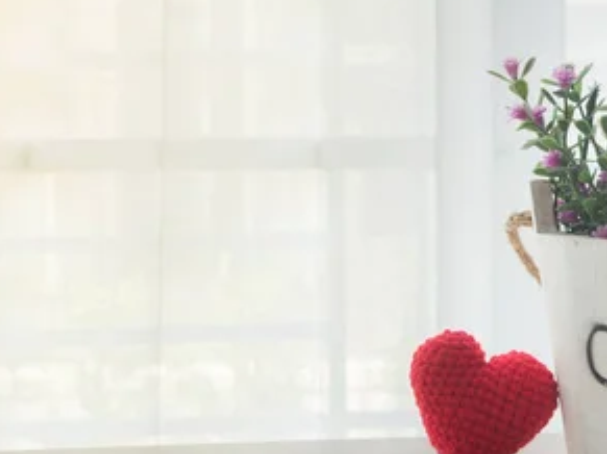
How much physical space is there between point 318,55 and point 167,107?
223 millimetres

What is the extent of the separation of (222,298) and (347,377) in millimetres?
212

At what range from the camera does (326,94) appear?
200cm

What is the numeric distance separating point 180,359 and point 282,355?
0.47 feet

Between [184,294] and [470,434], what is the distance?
1.22 m

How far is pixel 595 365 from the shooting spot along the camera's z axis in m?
0.76

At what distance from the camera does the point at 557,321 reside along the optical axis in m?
0.79

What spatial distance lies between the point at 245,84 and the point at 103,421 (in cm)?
51

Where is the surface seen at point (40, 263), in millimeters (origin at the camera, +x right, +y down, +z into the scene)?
(-363, 50, 1982)

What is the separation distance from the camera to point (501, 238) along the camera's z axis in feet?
6.72

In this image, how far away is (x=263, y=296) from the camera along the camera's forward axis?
78.9 inches

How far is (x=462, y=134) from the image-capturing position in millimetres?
2036

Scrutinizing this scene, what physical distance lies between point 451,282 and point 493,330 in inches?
3.7

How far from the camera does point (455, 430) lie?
799mm

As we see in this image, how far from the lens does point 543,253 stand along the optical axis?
2.60 feet

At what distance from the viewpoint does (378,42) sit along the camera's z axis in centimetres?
201

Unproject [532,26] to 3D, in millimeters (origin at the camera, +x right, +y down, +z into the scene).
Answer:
(333, -292, 2074)

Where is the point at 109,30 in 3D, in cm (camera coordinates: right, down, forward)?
(-27, -27, 198)
